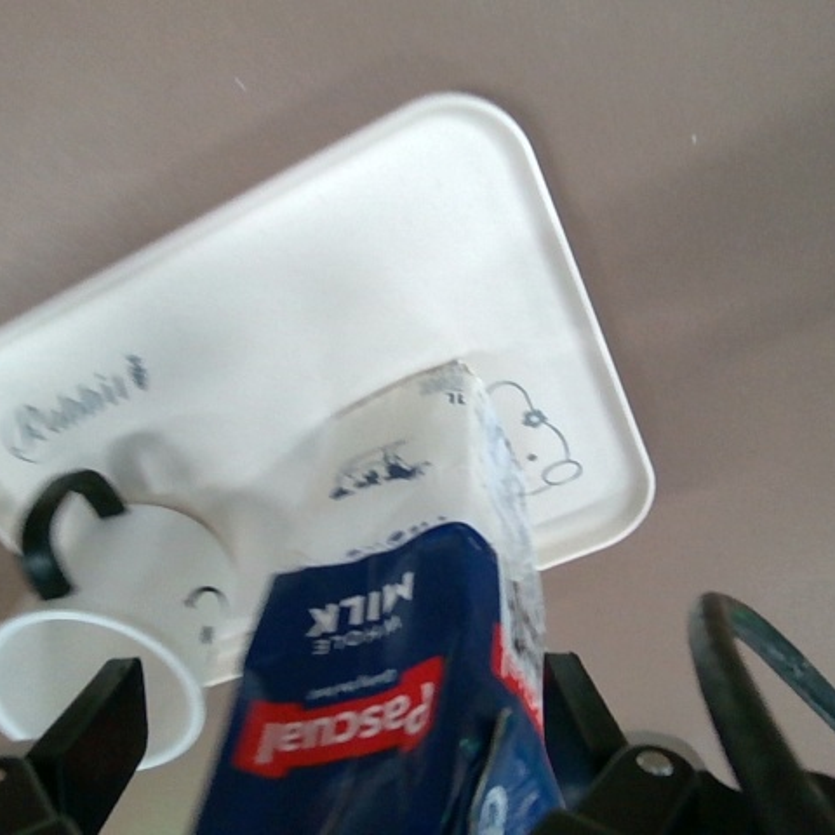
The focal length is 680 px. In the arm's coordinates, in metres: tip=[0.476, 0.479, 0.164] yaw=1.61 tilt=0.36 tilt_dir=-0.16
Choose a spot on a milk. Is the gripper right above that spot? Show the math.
Milk: at (385, 681)
Spot straight below the gripper: (344, 665)
Offset right in the picture: about 0.011 m
Offset up in the picture: about 0.010 m (measured parallel to the ground, though from here the point appears below the landing spot)
Picture right, in the arm's axes = (cos(yaw), sin(yaw)) = (cos(1.61), sin(1.61)) = (-0.039, 0.999)
Picture up, in the arm's axes = (-sin(yaw), cos(yaw)) = (-0.999, -0.039)
Move = offset right * picture right + offset up * picture up = 0.011 * (-0.039, 0.999) + 0.010 * (-0.999, -0.039) = (-0.010, 0.011) m
Target = tip + move = (0.476, 0.479) + (-0.010, 0.011) = (0.466, 0.490) m
Distance to move = sqrt((-0.010)^2 + 0.011^2) = 0.015 m
Lined up (within 0.02 m)? 0.015 < 0.02, so yes
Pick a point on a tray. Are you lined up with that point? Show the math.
Tray: at (352, 261)
Spot straight below the gripper: (344, 665)
Offset right in the picture: about -0.013 m
Offset up in the picture: about 0.061 m
Picture right, in the arm's axes = (cos(yaw), sin(yaw)) = (cos(1.61), sin(1.61)) = (-0.039, 0.999)
Picture up, in the arm's axes = (-sin(yaw), cos(yaw)) = (-0.999, -0.039)
Move = offset right * picture right + offset up * picture up = -0.013 * (-0.039, 0.999) + 0.061 * (-0.999, -0.039) = (-0.060, -0.015) m
Target = tip + move = (0.476, 0.479) + (-0.060, -0.015) = (0.416, 0.464) m
Distance to move = sqrt((-0.060)^2 + (-0.015)^2) = 0.062 m
Lined up (within 0.02 m)? 0.062 >= 0.02, so no
